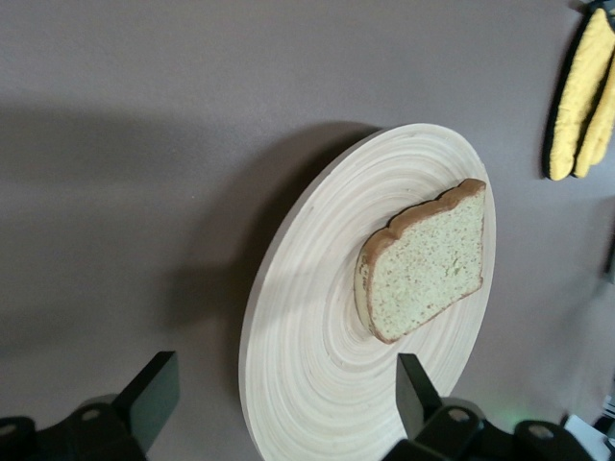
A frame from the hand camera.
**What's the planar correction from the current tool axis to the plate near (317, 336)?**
Shift 16 mm to the right and 28 mm down.

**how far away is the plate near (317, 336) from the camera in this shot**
It's about 288 mm away.

